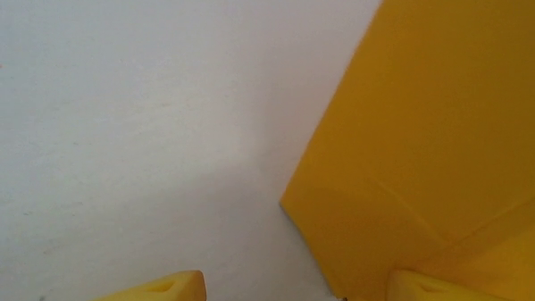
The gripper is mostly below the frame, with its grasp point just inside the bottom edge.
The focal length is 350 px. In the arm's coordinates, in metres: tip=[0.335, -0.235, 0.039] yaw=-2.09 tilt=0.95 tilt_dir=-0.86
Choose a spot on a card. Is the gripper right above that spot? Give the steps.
Card: at (429, 123)
Going straight down, the gripper lands at: (263, 292)
Offset right in the image ≈ 0.007 m
Offset up in the image ≈ 0.026 m
Image right, in the arm's axes = (cos(yaw), sin(yaw)) = (cos(-2.09), sin(-2.09)) = (-0.496, -0.868)
Image up, in the arm's axes = (-sin(yaw), cos(yaw)) = (0.868, -0.496)
Move = offset right · image right + offset up · image up = 0.007 · (-0.496, -0.868) + 0.026 · (0.868, -0.496) = (0.019, -0.019) m
New position = tip + move = (0.335, -0.235) + (0.019, -0.019) = (0.354, -0.254) m
Length of the move = √(0.019² + (-0.019)²) = 0.027 m
Lined up (within 0.02 m)? 0.027 ≥ 0.02, so no
